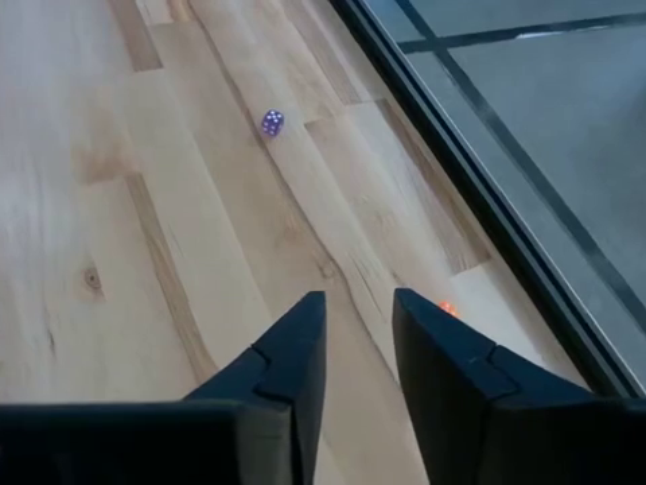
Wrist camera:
Q: How do I get my jaws over to the purple die near (x=272, y=121)? Need all three directions.
A: 0.052 m left; 0.023 m up; 0.252 m forward
